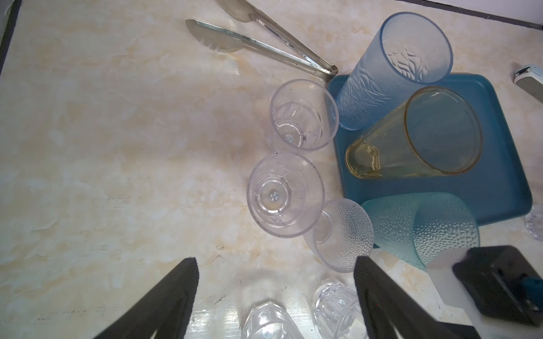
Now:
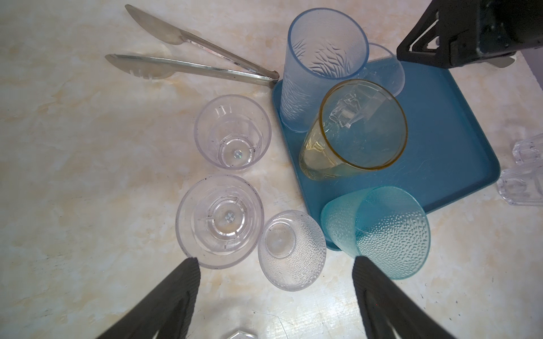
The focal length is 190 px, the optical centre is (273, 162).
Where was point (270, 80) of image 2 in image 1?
[328, 73]
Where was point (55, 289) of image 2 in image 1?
[113, 228]
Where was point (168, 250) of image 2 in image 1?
[215, 214]
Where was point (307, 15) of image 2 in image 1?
[398, 17]
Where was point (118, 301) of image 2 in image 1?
[166, 250]
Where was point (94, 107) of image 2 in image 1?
[162, 67]
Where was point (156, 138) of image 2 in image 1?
[215, 108]
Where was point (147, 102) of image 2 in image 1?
[210, 72]
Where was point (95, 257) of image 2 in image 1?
[150, 207]
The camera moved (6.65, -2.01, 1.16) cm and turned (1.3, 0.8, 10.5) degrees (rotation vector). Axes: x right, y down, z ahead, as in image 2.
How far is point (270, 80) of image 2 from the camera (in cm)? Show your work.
Match in image 1: (328, 73)
Lens distortion: small, but non-square pixels can throw off triangulation
Estimated depth ≈ 31.7 cm
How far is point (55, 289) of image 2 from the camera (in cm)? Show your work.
Match in image 1: (113, 228)
Lens distortion: small, but non-square pixels can throw off triangulation
Estimated depth ≈ 21.8 cm
